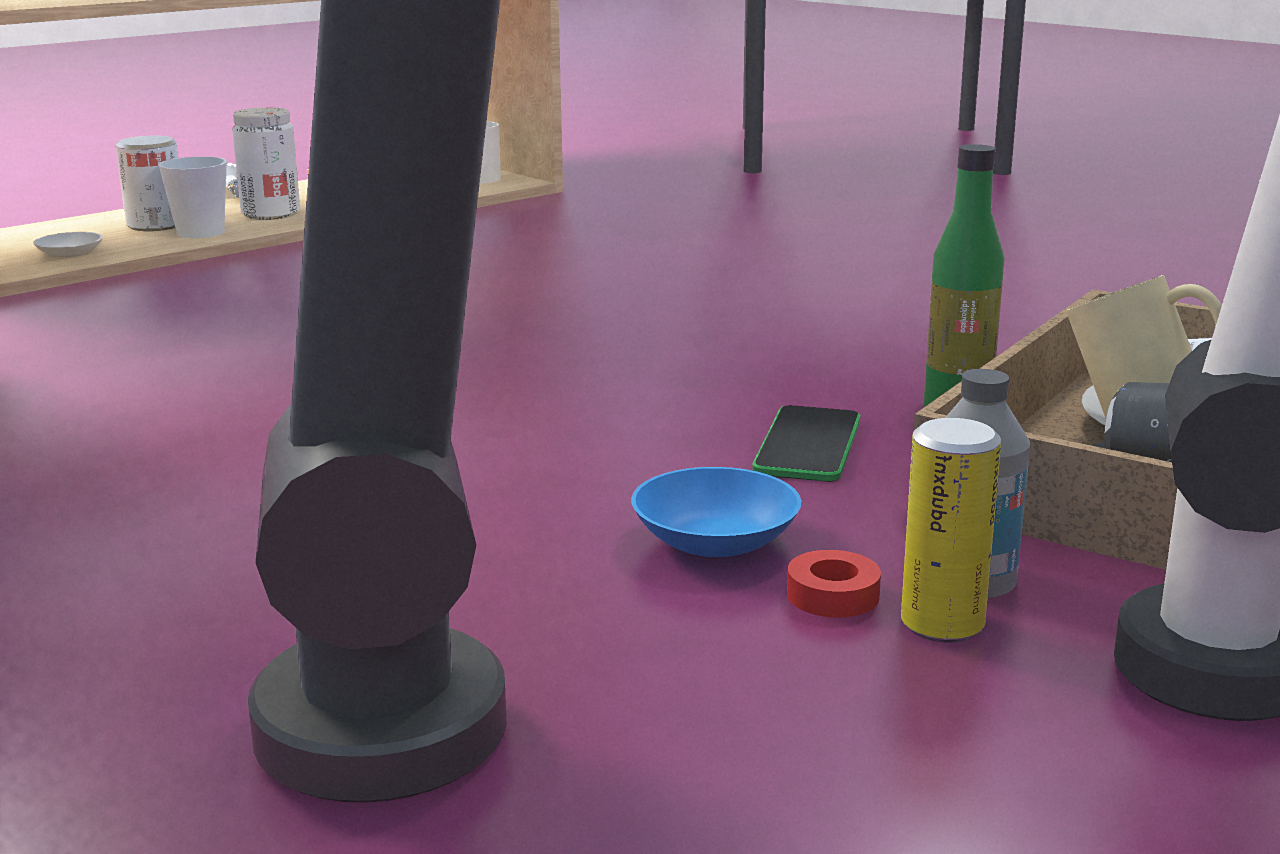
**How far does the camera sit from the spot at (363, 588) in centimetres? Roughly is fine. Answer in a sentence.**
The camera is 75 cm from the spot at (363, 588).

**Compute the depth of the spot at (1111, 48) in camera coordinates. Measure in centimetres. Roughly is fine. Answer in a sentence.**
The depth is 368 cm.

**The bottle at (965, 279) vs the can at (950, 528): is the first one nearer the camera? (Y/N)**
N.

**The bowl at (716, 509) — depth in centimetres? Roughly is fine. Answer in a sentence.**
The bowl at (716, 509) sits about 111 cm away.

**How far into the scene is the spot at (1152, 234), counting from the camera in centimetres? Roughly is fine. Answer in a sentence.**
It's about 192 cm away.

